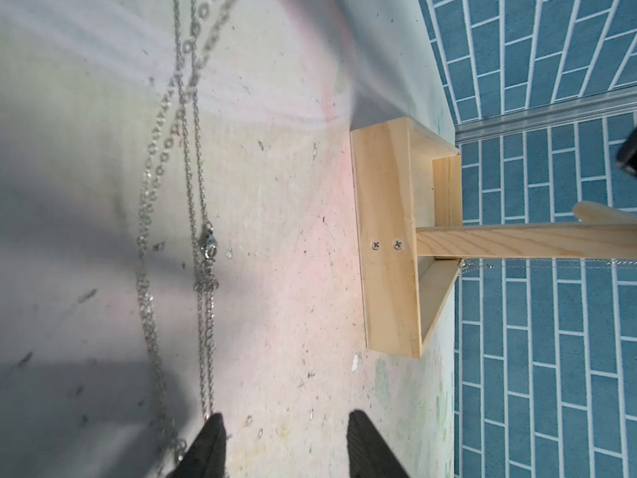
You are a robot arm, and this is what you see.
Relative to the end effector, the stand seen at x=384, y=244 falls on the right.
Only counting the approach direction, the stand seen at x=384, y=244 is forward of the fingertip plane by 12.3 centimeters.
